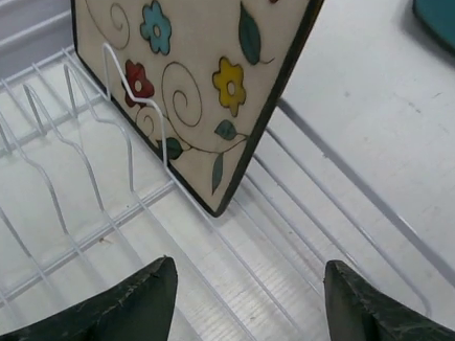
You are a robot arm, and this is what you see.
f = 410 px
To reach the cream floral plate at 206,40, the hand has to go left.
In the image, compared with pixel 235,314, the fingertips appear higher.
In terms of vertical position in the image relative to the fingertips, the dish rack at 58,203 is further up.
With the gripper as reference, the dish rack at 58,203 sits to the left.
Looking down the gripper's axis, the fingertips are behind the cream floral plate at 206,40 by 6.5 inches.
